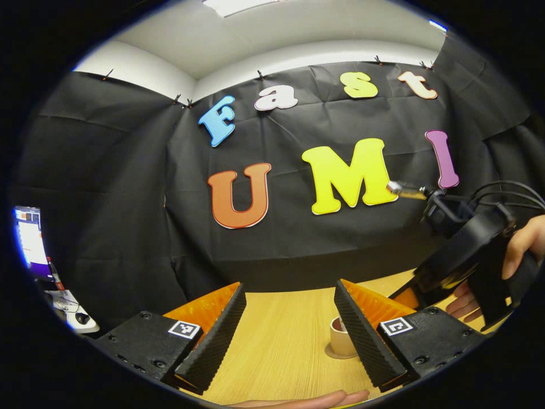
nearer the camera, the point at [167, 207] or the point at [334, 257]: point at [334, 257]
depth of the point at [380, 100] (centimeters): 65.5
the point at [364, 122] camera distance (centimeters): 66.7
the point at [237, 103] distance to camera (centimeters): 84.9
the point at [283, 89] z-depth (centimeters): 80.3
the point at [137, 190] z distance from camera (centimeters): 60.6
